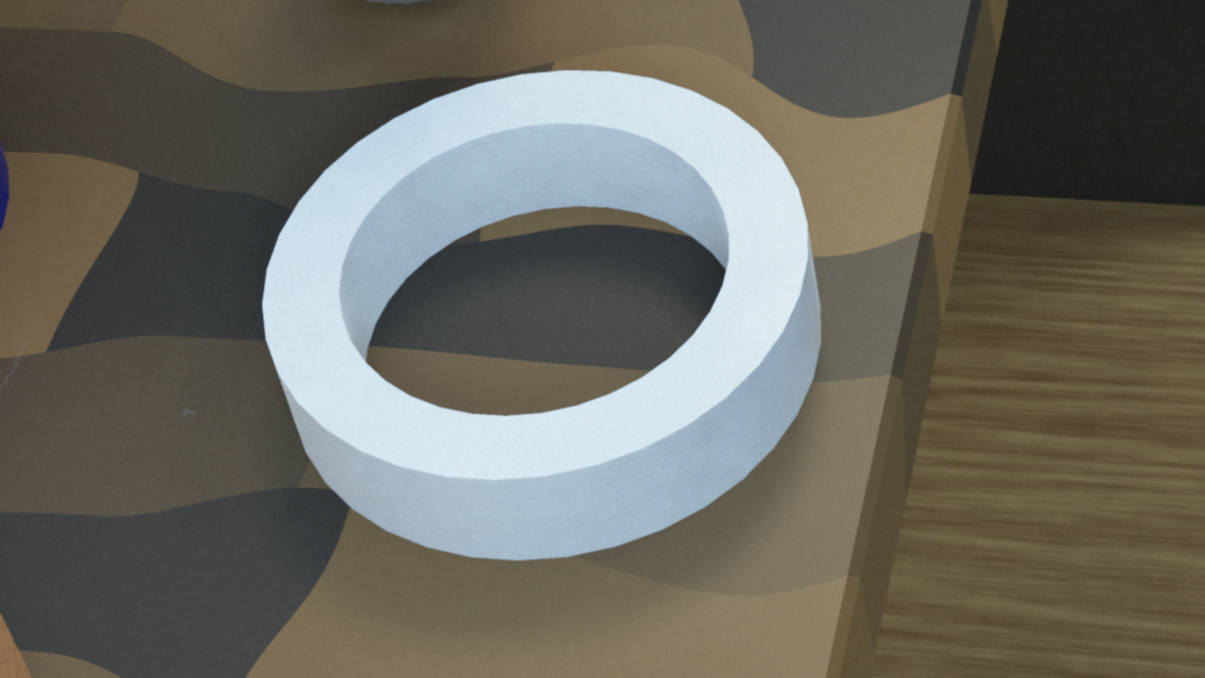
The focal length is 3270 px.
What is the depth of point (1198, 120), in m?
1.512
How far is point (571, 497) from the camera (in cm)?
59.7
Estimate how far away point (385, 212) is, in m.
0.649
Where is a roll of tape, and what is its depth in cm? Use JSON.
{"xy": [592, 447], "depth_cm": 59.5}
